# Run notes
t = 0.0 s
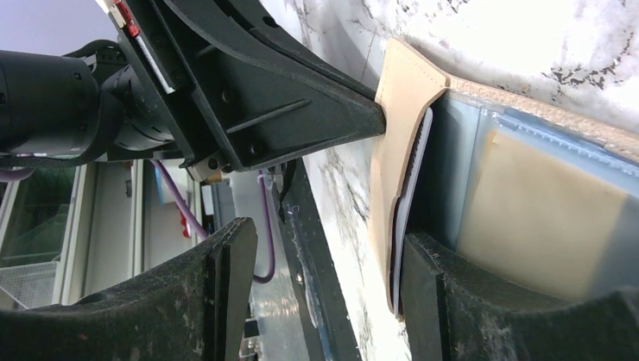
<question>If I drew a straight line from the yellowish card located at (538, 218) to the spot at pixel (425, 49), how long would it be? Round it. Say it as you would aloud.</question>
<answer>three inches</answer>
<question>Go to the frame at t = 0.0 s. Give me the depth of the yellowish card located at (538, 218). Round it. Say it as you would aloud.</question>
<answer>three inches</answer>
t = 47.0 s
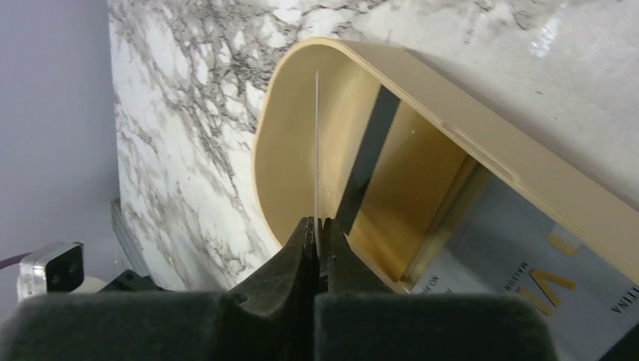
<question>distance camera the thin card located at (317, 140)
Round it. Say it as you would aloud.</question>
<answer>eight inches</answer>
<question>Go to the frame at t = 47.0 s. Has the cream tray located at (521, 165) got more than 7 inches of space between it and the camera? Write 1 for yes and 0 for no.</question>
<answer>0</answer>
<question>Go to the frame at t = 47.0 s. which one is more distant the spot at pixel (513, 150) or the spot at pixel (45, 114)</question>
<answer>the spot at pixel (45, 114)</answer>
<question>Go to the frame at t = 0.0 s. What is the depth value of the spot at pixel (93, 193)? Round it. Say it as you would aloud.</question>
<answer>ninety-six inches</answer>
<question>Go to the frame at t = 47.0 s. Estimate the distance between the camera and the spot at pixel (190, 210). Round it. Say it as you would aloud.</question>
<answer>sixteen inches</answer>
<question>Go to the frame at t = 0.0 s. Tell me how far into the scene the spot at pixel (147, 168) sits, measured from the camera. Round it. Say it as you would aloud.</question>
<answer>one hundred one inches</answer>
